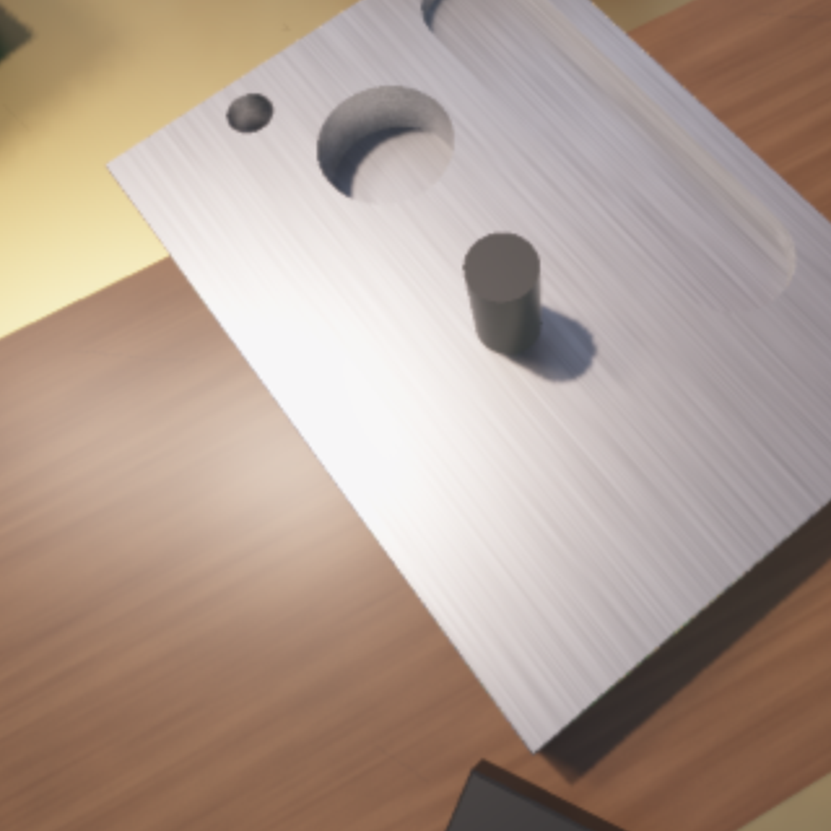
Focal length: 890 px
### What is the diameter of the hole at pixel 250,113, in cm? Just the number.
1.5

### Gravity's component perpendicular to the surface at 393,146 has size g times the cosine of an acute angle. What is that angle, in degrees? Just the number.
0

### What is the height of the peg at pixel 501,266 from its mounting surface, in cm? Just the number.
3.5

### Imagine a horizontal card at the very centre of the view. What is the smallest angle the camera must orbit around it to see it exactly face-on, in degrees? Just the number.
19

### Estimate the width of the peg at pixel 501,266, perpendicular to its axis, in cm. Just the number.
1.9

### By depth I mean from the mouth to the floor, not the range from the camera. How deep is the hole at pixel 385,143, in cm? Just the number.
2.2

